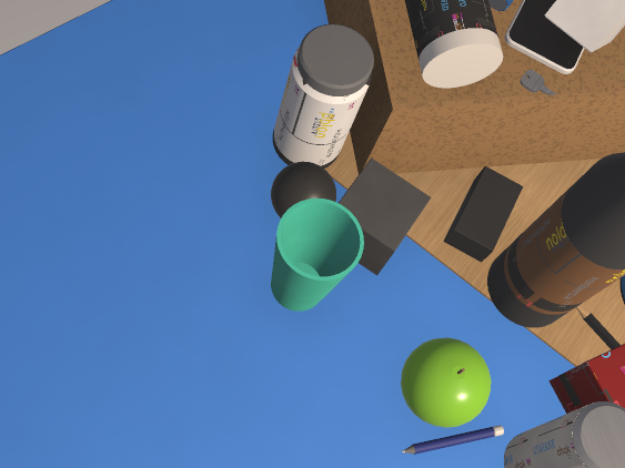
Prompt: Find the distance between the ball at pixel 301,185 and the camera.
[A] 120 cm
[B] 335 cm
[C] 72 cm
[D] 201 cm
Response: C

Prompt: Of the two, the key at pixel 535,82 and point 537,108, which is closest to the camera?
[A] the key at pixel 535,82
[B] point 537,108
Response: B

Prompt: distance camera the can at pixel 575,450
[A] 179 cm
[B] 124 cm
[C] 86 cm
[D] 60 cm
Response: D

